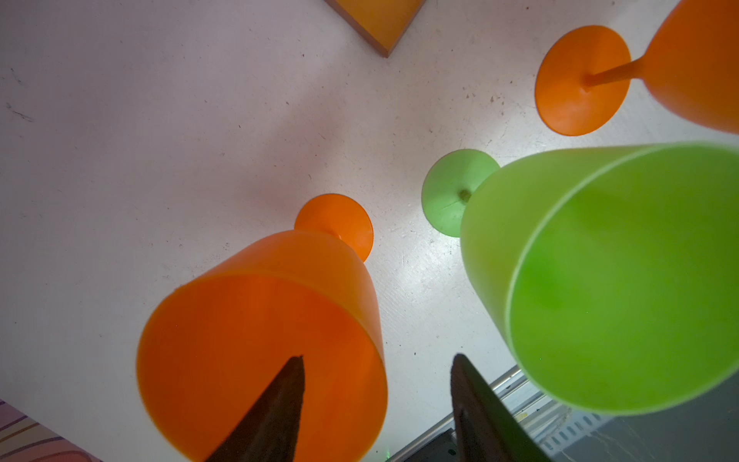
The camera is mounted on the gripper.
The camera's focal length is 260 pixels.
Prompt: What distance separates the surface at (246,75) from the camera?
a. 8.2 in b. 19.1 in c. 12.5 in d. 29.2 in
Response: a

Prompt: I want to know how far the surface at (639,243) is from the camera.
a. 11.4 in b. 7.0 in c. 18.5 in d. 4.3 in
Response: d

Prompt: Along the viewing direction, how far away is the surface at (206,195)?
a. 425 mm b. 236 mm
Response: b

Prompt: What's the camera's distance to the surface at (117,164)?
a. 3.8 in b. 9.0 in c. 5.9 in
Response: b

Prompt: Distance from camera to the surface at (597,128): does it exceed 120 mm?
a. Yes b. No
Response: a

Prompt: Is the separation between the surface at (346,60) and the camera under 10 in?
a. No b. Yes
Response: b

